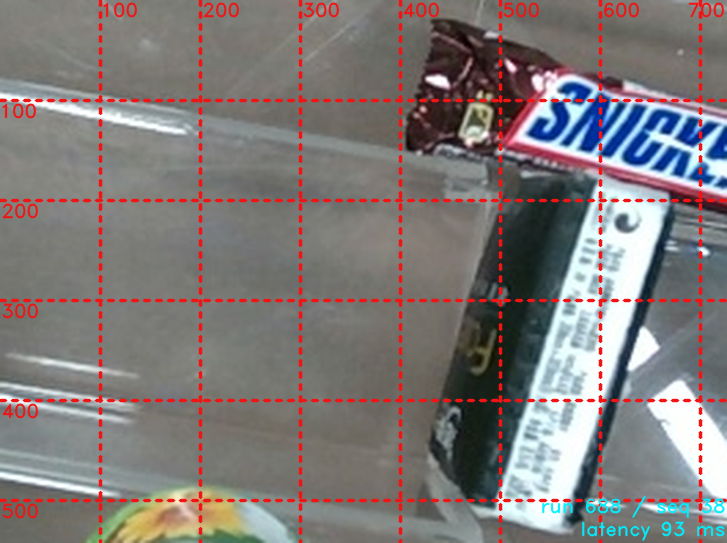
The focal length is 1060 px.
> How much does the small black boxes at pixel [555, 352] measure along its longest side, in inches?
~3.0 inches
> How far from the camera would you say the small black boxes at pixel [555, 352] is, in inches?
~8.7 inches
